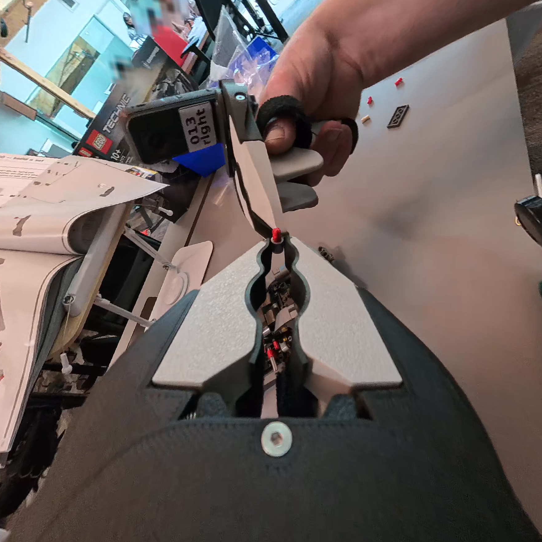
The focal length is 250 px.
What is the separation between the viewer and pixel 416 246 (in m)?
0.241

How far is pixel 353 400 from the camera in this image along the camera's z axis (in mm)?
60

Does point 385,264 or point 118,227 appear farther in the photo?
point 118,227

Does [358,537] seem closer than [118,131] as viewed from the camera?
Yes

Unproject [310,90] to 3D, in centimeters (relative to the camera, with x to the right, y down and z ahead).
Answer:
(3.1, -14.2, 19.1)

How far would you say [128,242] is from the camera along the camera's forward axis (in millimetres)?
1326

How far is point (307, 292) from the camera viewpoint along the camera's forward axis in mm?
93

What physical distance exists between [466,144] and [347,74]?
14.6 cm

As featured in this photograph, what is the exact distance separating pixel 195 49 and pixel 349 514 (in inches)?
106.23

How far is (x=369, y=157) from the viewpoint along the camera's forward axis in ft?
1.070

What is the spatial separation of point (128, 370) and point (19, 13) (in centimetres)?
820.5

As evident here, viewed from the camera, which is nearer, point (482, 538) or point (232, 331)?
point (482, 538)

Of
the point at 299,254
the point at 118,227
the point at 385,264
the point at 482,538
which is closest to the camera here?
the point at 482,538

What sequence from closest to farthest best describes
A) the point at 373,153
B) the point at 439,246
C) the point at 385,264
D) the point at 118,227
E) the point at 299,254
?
the point at 299,254, the point at 439,246, the point at 385,264, the point at 373,153, the point at 118,227

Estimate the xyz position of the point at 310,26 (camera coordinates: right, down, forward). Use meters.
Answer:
(0.032, -0.195, 0.193)

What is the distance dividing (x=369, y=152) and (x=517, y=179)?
0.170 metres

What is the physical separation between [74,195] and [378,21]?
20.01 inches

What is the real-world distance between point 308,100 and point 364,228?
0.492 ft

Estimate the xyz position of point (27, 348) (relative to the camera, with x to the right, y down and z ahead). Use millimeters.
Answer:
(-281, 88, 302)

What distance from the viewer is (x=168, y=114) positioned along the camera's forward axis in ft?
0.694

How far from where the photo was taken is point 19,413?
0.926ft

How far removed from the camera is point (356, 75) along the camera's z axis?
0.207 meters

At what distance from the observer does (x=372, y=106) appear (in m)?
0.360
